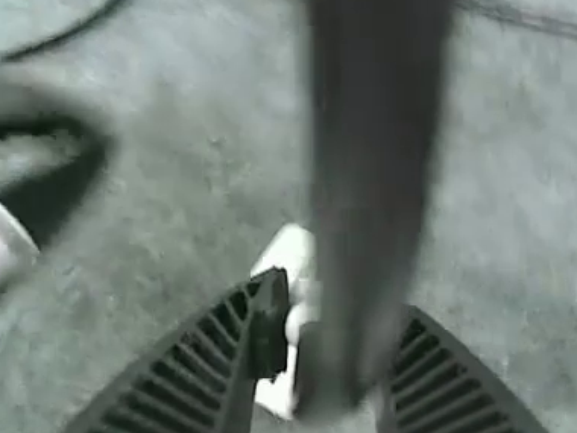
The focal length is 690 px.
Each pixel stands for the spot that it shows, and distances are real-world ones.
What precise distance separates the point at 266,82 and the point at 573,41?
0.354 feet

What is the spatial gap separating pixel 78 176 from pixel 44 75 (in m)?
0.10

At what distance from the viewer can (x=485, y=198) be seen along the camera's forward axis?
221 mm

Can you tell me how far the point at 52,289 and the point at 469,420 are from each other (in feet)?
0.58

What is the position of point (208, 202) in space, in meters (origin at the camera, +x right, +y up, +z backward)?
(-0.027, 0.005, -0.236)

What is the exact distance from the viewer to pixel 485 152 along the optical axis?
225mm

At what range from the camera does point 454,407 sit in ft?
0.31

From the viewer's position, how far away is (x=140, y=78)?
0.25 metres

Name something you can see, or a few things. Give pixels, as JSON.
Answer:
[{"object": "black cord", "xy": [372, 93]}]

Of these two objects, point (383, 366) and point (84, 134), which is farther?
point (84, 134)

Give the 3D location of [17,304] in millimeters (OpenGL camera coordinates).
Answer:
(-89, -29, -237)

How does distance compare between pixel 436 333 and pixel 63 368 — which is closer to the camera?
pixel 436 333

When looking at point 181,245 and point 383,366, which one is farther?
point 181,245

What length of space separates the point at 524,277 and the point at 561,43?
0.08 meters

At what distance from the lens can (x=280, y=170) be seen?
0.771 ft

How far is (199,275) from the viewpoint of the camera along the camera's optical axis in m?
0.23

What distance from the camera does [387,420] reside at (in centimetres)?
9.6

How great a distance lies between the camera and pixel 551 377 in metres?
0.20
